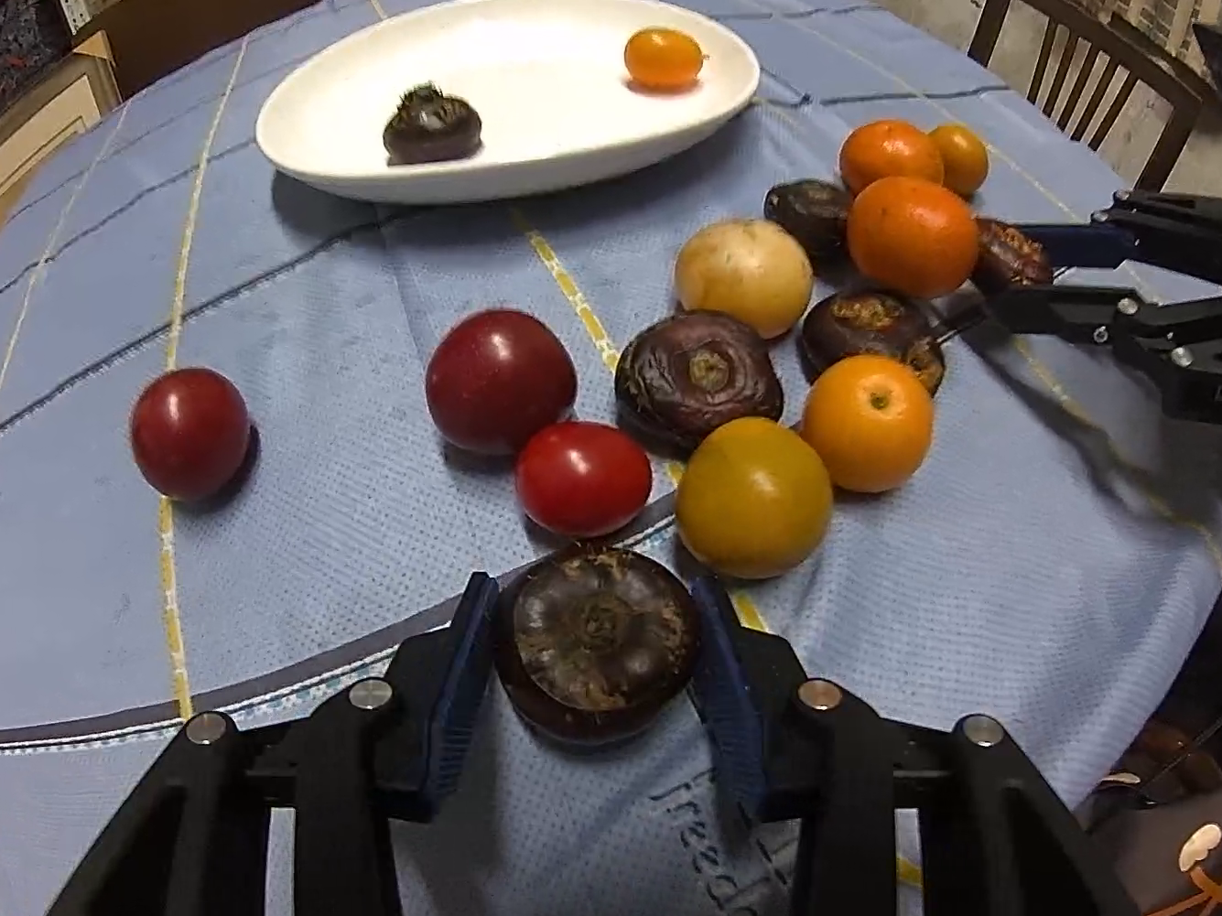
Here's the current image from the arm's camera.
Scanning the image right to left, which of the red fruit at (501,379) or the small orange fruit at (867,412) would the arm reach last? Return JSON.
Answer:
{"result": "the red fruit"}
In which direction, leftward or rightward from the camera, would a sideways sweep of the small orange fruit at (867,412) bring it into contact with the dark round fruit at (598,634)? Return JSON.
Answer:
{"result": "leftward"}
